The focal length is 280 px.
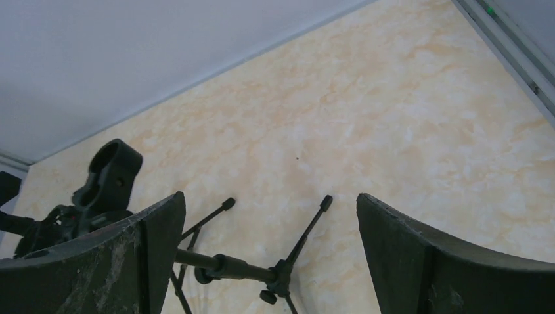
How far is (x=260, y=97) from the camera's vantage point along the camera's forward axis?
0.55 meters

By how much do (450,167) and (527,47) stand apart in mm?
202

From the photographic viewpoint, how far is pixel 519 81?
0.36m

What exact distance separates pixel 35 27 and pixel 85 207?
0.57 meters

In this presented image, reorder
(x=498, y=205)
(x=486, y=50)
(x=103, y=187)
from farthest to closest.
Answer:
(x=486, y=50), (x=498, y=205), (x=103, y=187)

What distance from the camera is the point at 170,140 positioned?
0.60 meters

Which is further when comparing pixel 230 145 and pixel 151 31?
pixel 151 31

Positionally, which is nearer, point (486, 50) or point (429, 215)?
point (429, 215)

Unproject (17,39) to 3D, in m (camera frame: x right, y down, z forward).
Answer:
(-0.500, -0.225, 0.544)

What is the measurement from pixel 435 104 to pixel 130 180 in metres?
0.39

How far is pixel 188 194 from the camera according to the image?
0.52 m

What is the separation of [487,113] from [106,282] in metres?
0.43

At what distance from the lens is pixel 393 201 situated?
36.0 centimetres

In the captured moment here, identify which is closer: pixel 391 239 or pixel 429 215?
pixel 391 239

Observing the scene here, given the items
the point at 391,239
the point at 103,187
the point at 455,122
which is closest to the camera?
the point at 391,239

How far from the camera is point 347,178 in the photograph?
1.313 feet

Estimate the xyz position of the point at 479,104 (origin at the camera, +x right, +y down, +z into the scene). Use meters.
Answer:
(0.264, -0.068, 0.368)

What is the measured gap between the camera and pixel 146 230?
103 millimetres

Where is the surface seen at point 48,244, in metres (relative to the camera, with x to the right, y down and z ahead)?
(-0.251, 0.096, 0.308)

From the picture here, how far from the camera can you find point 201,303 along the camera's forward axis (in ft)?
1.34

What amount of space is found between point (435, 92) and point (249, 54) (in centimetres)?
39.0

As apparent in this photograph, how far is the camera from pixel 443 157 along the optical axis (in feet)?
1.18

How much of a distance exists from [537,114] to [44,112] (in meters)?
0.97
